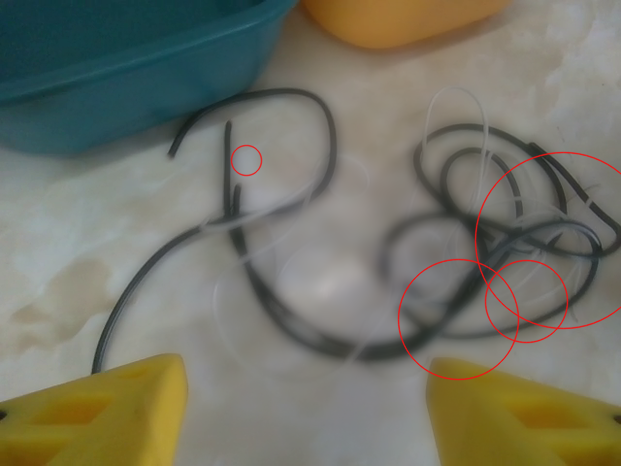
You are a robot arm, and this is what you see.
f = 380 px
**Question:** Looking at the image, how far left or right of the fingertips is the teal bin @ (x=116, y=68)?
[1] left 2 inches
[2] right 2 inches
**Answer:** [1] left 2 inches

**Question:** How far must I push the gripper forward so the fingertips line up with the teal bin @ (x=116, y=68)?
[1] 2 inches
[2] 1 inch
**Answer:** [1] 2 inches

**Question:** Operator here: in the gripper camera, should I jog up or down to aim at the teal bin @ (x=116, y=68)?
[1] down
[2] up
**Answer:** [2] up

